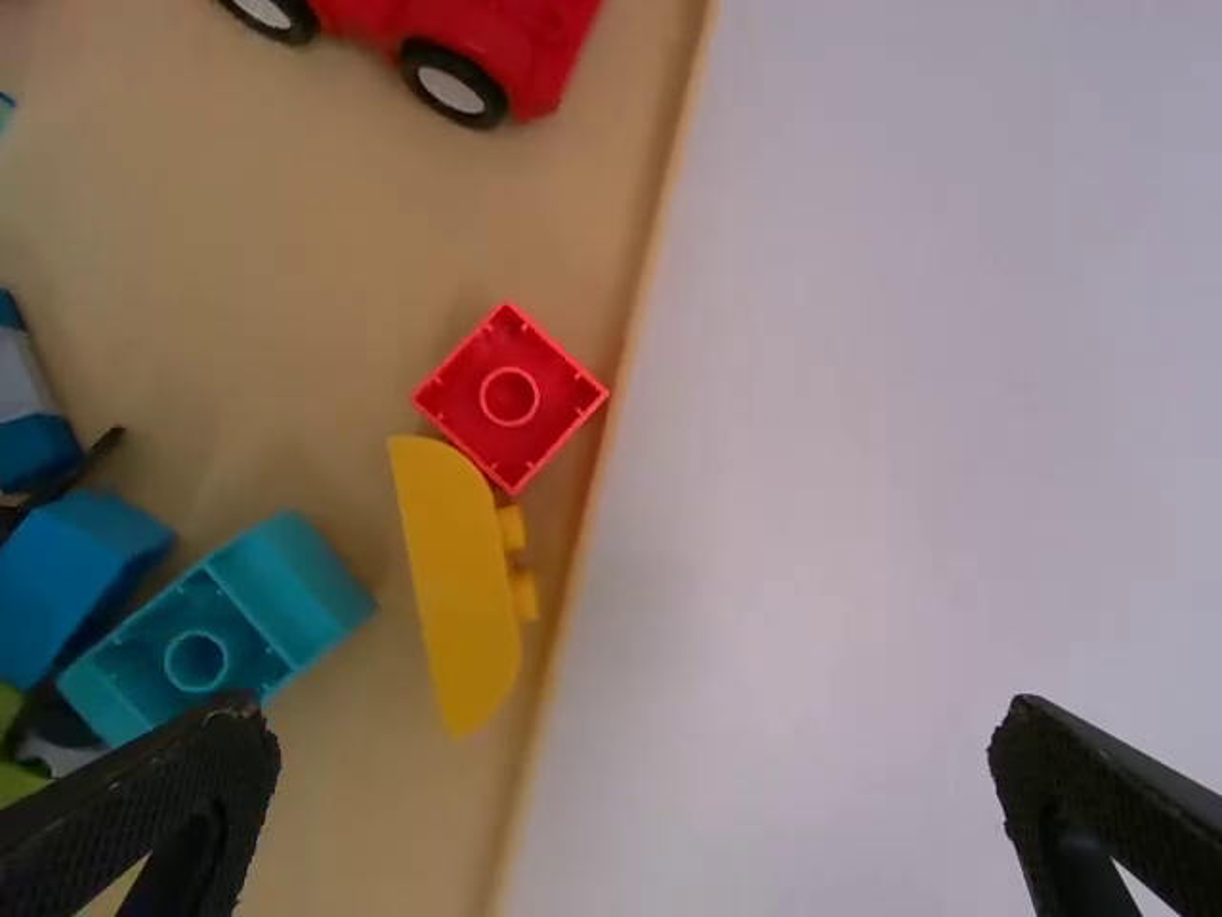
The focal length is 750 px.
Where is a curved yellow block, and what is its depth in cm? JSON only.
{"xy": [472, 600], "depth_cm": 15.7}
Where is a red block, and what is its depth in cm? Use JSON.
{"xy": [506, 396], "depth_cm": 17.1}
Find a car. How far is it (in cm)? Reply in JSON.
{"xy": [482, 62], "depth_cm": 16.6}
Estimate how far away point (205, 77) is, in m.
0.18
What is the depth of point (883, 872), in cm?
20.0
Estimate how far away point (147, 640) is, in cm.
16.2
